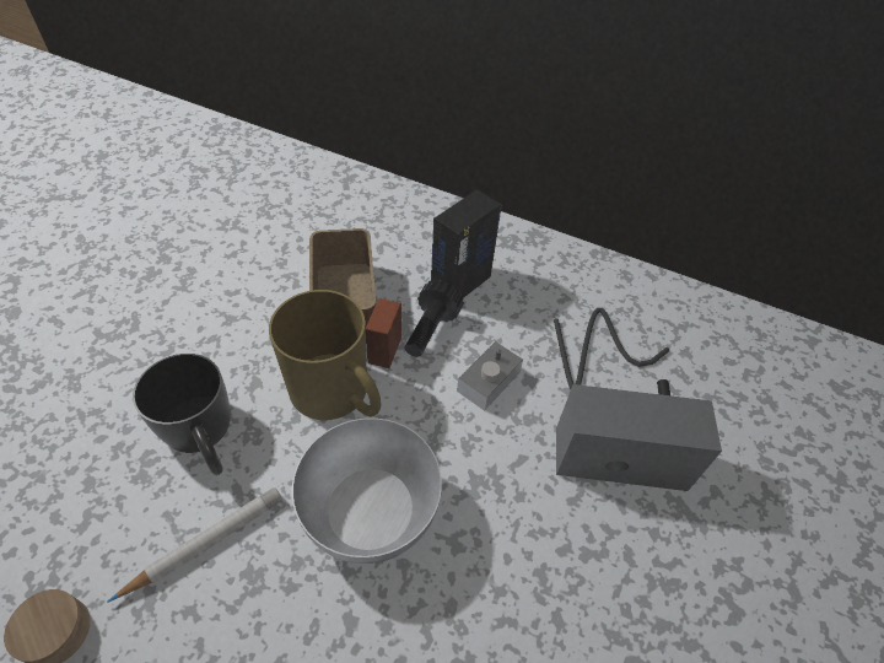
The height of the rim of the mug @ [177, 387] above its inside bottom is 6.1 cm.
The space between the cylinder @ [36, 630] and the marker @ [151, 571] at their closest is 1.5 cm.
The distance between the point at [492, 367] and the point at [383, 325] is 11.4 cm.
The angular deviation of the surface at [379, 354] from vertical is 0°.
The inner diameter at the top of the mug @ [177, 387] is 7.0 cm.
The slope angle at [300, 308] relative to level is 89°.
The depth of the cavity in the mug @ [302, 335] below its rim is 9.3 cm.
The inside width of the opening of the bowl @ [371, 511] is 11.7 cm.
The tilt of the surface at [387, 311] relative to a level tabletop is 0°.
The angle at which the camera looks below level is 51°.
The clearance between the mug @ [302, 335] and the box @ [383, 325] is 0.7 cm.
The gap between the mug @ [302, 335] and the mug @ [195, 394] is 4.9 cm.
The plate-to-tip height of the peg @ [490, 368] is 1.0 cm.
